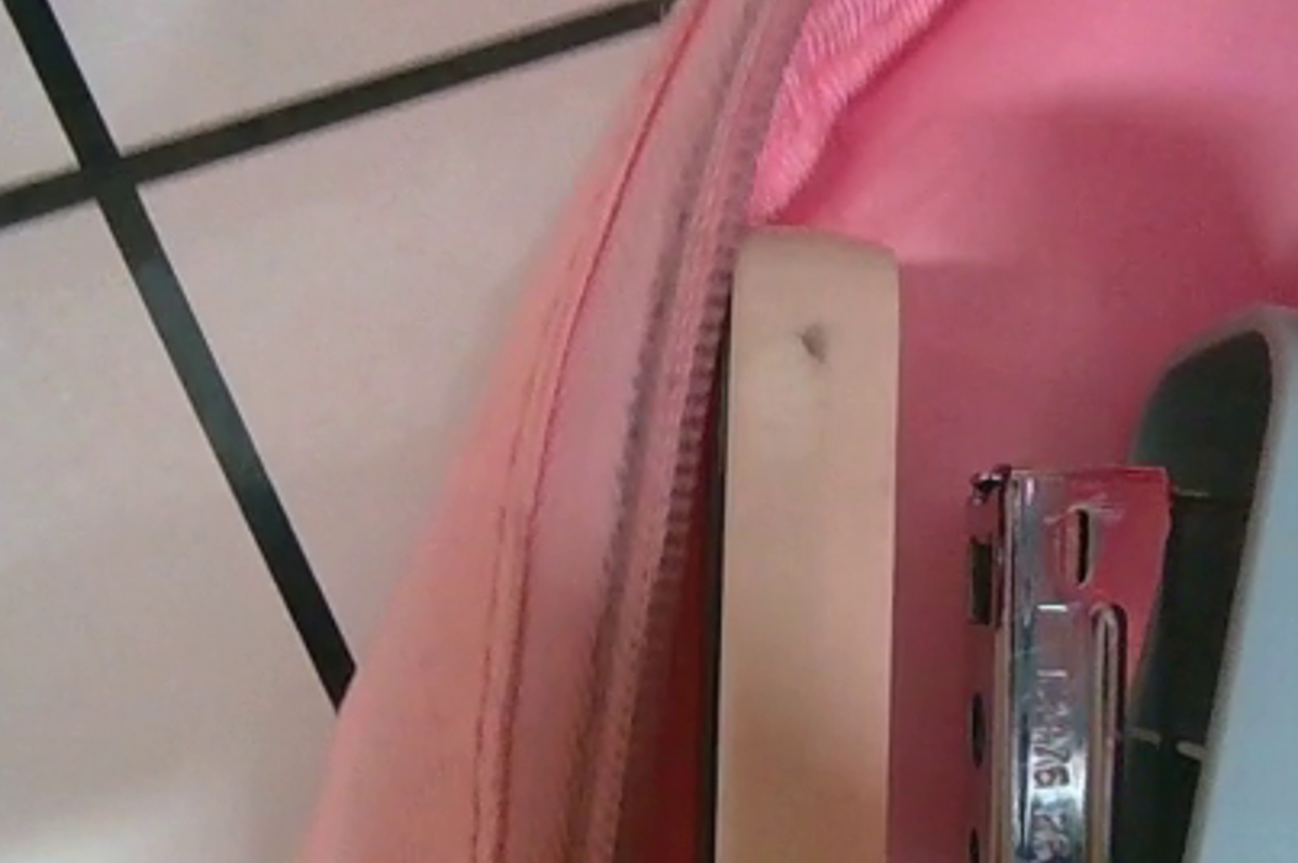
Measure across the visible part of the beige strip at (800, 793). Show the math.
Physical size: about 1.1 cm
Edge pixels: (715, 791), (886, 796)
Apparent size = sqrt((886 - 715)^2 + (796 - 791)^2) = 171 px
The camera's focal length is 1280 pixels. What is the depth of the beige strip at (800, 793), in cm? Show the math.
Depth = focal length * physical size / apparent size = 1280 * 1.1 / 171 = 8.2 cm
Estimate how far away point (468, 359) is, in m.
0.14
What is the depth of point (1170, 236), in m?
0.16
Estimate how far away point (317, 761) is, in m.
0.13
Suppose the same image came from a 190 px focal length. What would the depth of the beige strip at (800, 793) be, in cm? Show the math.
Depth = focal length * physical size / apparent size = 190 * 1.1 / 171 = 1.2 cm
